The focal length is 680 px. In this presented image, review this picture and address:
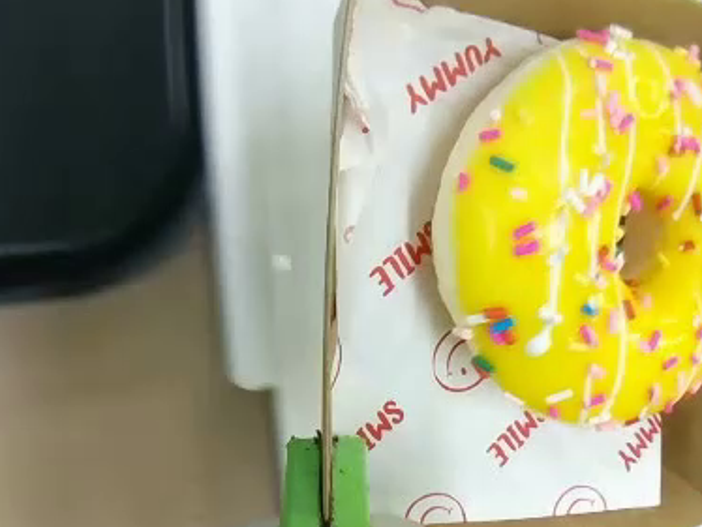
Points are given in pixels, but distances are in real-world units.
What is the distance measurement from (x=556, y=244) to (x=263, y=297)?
103 mm

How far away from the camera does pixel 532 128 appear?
14.7 centimetres

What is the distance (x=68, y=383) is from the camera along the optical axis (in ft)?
0.735

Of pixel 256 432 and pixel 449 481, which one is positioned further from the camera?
pixel 256 432

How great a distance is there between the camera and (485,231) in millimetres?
150

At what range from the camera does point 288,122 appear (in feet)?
0.750

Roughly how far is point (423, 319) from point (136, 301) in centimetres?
11.0

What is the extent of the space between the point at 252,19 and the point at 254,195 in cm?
5.9

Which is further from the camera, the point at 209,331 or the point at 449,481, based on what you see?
the point at 209,331

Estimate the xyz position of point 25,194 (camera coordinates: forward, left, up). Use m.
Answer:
(0.206, 0.107, 0.023)

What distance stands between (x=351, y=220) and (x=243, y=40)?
83 millimetres

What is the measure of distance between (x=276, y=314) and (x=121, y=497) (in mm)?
93

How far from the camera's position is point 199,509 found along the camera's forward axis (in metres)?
0.248

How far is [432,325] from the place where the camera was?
170mm

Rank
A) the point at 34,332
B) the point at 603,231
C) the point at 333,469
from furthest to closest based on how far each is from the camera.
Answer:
the point at 34,332
the point at 603,231
the point at 333,469

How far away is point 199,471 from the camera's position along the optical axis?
246 millimetres

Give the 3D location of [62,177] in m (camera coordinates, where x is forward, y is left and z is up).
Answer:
(0.209, 0.095, 0.028)

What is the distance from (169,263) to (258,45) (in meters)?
0.080

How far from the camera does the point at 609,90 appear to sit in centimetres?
14.8

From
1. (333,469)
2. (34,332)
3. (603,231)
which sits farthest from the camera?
(34,332)

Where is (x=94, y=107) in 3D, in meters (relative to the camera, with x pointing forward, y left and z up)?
(0.209, 0.084, 0.051)

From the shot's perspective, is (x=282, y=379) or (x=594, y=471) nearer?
(x=594, y=471)

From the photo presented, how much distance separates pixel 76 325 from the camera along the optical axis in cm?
22.2
